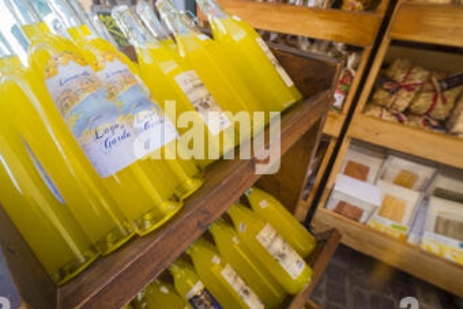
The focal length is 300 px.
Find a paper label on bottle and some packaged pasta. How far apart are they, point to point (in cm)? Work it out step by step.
Paper label on bottle: at (90, 113), depth ≈ 28.2 cm
Packaged pasta: at (439, 95), depth ≈ 82.5 cm
Gap across the image ≈ 75.3 cm
Depth gap = 82.5 − 28.2 = 54.3 cm
Straight-line distance = √(gap across the image² + depth gap²) = √(75.3² + 54.3²) = 92.8 cm
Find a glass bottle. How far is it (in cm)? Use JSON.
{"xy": [89, 115], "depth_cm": 28.2}
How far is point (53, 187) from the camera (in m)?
0.302
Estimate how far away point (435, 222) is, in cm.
93.2
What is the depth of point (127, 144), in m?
0.285
